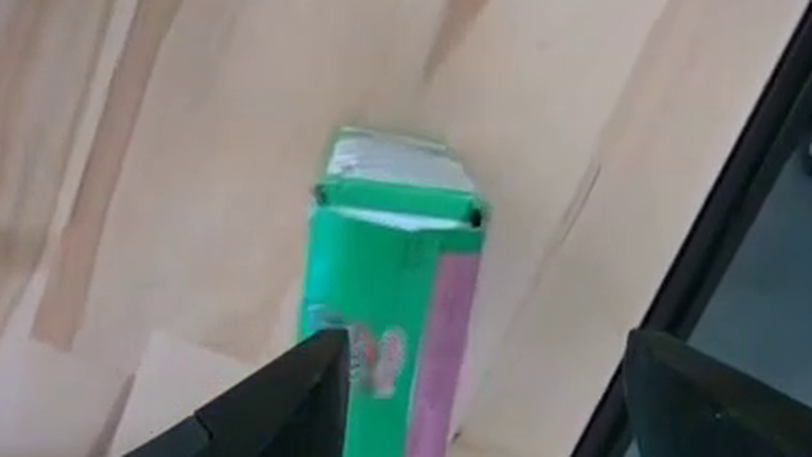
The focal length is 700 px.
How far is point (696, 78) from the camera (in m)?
0.271
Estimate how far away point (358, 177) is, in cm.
15.5
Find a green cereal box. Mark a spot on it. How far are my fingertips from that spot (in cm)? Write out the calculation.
Where the fingertips would meet: pixel (497, 362), depth ~ 11.0 cm
Green cereal box: pixel (393, 313), depth ~ 15.4 cm
Ahead = object depth - fingertip depth = 15.4 - 11.0 = 4.4 cm
Right of the fingertips ~ -1.9 cm
Down from the fingertips ~ -0.3 cm
Total distance = sqrt(ahead**2 + right**2 + down**2) = sqrt(4.4**2 + (-1.9)**2 + (-0.3)**2) = 4.8 cm
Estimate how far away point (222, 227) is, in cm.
27.4
